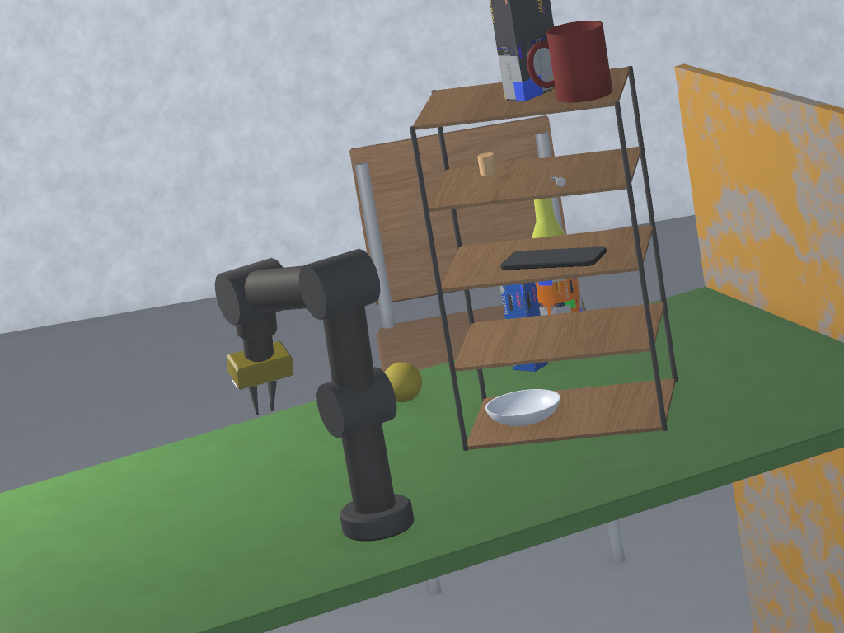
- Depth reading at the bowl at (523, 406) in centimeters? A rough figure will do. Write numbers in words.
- four hundred ninety-eight centimetres
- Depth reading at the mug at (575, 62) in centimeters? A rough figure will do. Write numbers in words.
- four hundred sixty-eight centimetres
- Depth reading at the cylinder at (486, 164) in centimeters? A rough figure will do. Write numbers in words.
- four hundred eighty-nine centimetres
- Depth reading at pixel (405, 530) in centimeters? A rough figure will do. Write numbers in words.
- four hundred fifty-eight centimetres
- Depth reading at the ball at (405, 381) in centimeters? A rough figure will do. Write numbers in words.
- five hundred eleven centimetres
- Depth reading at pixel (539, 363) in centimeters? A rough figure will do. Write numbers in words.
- five hundred twenty centimetres
